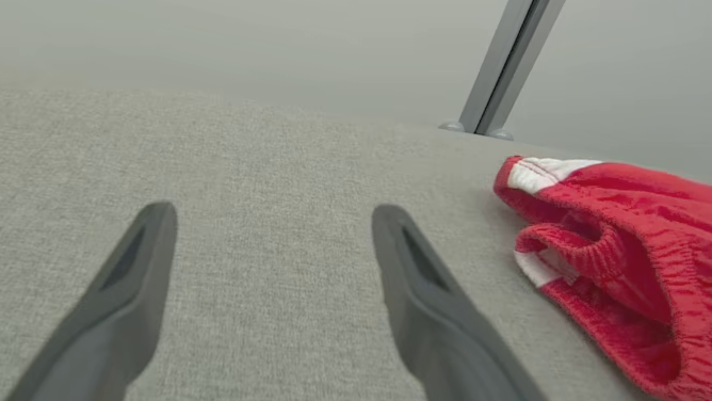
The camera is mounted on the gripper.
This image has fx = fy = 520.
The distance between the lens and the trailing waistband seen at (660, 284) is 0.224 metres.
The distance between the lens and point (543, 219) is 0.299 metres.
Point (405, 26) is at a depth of 0.648 metres.
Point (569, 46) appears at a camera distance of 0.687 metres.
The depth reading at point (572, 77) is 0.712 metres.
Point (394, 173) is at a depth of 0.329 metres.
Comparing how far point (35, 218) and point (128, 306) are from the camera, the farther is point (35, 218).
